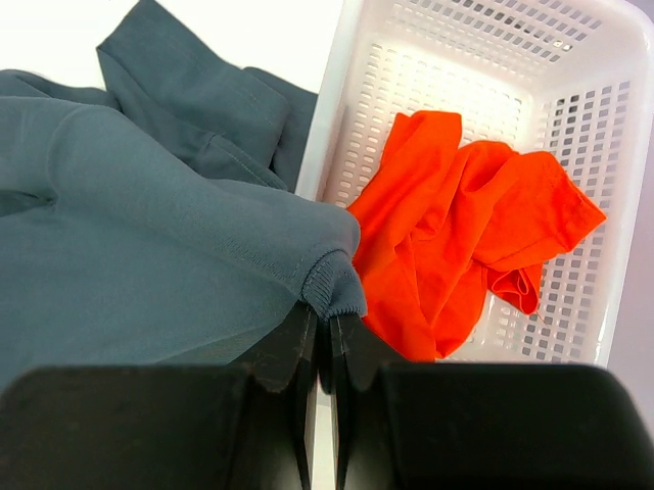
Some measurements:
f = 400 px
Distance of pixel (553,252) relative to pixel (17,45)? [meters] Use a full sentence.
Taking depth into account, pixel (17,45) and pixel (553,252) are 0.461 m apart.
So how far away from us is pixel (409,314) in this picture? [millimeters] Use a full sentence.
Pixel (409,314) appears at a camera distance of 296 mm.
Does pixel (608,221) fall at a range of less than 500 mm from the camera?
yes
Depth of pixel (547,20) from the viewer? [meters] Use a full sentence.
Relative to the camera, pixel (547,20) sits at a depth of 0.335 m.
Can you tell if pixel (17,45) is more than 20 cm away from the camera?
yes
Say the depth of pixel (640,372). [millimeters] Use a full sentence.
From where the picture was taken, pixel (640,372) is about 335 mm away.
